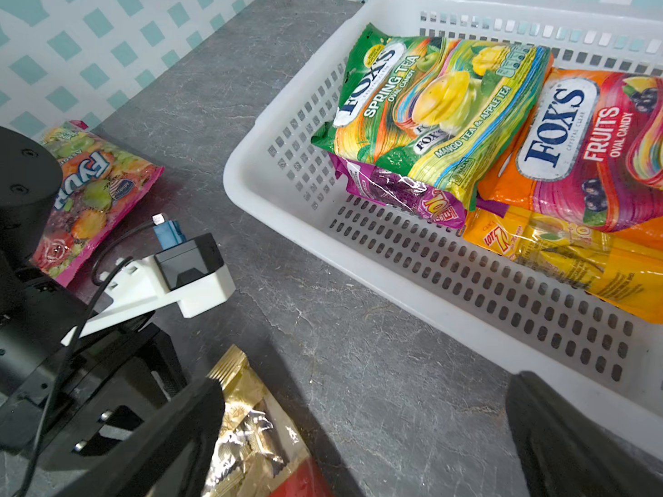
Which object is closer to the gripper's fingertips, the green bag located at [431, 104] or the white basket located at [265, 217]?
The white basket.

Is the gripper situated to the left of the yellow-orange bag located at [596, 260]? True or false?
True.

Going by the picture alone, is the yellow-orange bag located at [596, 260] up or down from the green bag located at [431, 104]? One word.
Down.

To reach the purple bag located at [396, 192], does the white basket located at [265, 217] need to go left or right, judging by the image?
Right.

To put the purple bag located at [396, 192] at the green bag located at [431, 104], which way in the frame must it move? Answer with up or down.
Up.

